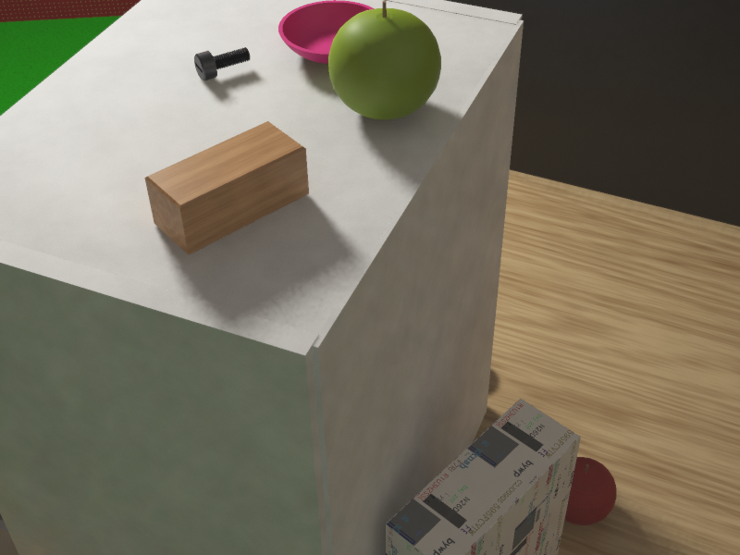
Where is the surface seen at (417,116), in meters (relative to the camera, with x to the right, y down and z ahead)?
(0.031, -0.106, 0.671)

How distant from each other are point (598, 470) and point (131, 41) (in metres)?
0.556

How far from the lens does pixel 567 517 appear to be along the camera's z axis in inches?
37.02

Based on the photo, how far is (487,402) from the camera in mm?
1057

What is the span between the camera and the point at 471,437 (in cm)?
102.2

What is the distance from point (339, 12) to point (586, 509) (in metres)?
0.495

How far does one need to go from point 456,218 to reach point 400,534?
0.742 ft

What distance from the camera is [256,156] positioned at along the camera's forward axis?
1.902ft

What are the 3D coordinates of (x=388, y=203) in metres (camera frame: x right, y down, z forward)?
(0.011, -0.044, 0.604)

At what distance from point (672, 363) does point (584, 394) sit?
0.364 ft

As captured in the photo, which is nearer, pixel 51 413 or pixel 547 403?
pixel 51 413

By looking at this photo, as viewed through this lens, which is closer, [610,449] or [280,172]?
[280,172]

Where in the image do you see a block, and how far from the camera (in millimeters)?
(228, 186), 562 millimeters

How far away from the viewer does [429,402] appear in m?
0.798

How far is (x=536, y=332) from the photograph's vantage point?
1.151 metres

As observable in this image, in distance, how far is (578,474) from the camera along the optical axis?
0.936 m

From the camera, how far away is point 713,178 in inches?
49.36

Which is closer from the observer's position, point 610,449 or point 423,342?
point 423,342
